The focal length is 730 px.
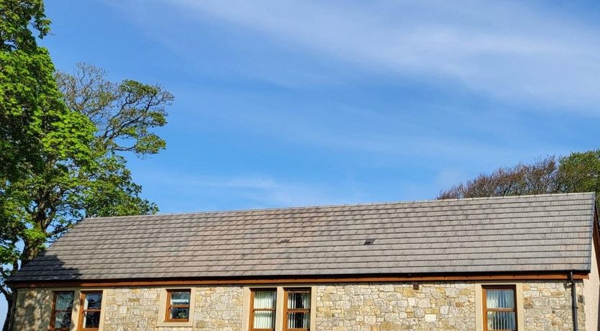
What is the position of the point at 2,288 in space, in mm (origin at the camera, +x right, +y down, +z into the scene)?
(-11101, 4604, 27406)

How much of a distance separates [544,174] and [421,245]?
26.2m

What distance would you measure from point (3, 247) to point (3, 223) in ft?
6.63

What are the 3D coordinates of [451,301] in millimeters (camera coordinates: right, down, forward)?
(3734, 3362, 18109)

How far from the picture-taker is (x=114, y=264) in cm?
2241

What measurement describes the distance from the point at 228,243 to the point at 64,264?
5.36 metres

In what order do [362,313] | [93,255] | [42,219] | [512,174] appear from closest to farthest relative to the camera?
[362,313] < [93,255] < [42,219] < [512,174]

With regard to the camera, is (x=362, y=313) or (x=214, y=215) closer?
(x=362, y=313)

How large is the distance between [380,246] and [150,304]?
22.2 ft

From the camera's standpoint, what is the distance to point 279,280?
19984 mm

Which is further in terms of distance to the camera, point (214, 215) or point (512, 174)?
point (512, 174)

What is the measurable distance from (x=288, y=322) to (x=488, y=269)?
17.9ft

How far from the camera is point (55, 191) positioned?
93.4ft

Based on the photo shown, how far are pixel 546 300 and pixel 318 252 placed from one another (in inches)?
248

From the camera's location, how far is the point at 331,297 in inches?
760

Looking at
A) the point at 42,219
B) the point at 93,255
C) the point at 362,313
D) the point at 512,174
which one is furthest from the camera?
the point at 512,174

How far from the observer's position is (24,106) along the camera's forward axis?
18.7 m

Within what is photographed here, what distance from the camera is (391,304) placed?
18.6 m

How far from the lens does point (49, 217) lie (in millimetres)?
29047

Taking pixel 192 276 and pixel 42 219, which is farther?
pixel 42 219

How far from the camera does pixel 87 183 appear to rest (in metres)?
26.8

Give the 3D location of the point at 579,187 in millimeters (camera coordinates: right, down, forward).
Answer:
(15687, 1232, 41219)

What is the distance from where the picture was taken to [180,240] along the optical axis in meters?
23.2
